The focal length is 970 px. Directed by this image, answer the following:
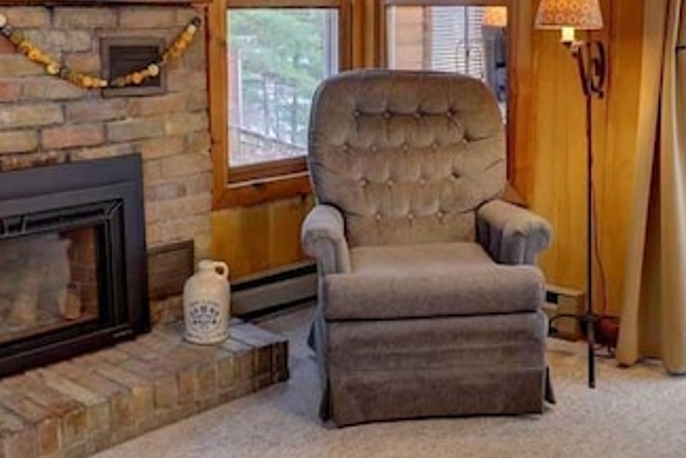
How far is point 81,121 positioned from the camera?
3.34 meters

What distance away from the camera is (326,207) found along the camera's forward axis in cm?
344

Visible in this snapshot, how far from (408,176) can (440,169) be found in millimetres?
123

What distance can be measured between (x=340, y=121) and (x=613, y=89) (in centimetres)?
103

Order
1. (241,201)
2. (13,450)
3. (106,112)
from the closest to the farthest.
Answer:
(13,450)
(106,112)
(241,201)

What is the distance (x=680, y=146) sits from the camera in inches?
132

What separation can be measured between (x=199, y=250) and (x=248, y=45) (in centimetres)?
88

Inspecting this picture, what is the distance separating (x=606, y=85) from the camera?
356 cm

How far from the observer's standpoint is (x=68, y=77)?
10.7ft

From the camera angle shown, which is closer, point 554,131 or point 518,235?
point 518,235

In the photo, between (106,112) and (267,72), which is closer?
(106,112)

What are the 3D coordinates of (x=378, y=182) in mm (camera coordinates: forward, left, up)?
(3538, -133, 171)

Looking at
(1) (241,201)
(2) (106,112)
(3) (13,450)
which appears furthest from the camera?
(1) (241,201)

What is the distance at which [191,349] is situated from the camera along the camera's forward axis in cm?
338

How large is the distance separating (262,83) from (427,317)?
153 centimetres

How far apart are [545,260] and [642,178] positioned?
643 millimetres

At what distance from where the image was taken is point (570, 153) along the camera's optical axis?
12.3 ft

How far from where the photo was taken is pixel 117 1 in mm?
3276

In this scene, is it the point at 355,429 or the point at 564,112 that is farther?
the point at 564,112

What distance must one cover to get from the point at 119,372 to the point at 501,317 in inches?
48.4

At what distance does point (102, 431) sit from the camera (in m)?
2.98

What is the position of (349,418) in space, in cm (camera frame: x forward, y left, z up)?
(307, -2, -59)

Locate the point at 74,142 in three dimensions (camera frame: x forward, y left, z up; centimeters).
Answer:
(334, 90, 30)
